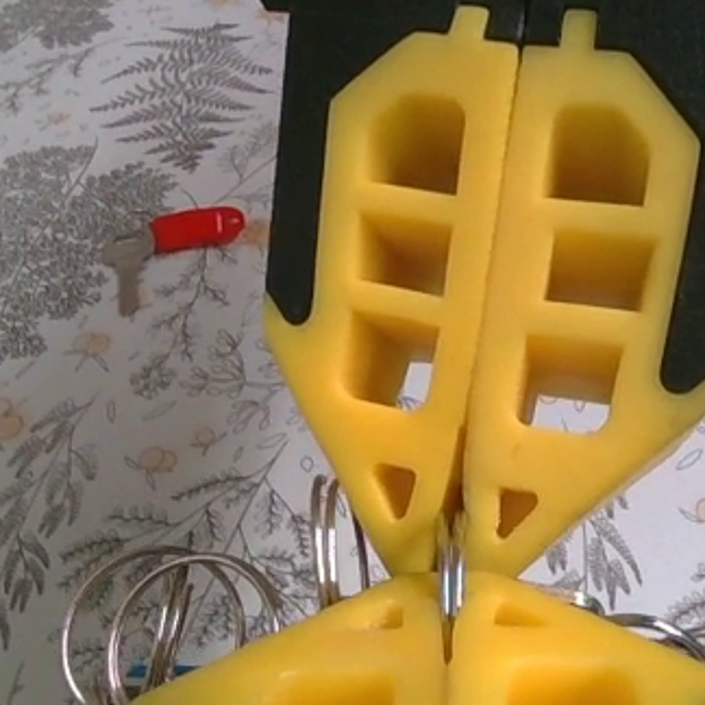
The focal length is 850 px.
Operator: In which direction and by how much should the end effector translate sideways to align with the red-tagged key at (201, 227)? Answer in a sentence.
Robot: Centering the tool tip on the red-tagged key at (201, 227) calls for a sideways translation of 109 mm left.
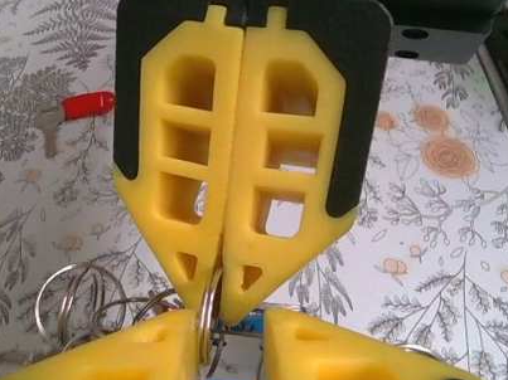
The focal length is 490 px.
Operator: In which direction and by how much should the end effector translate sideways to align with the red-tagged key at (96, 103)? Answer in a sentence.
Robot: Centering the tool tip on the red-tagged key at (96, 103) calls for a sideways translation of 103 mm left.
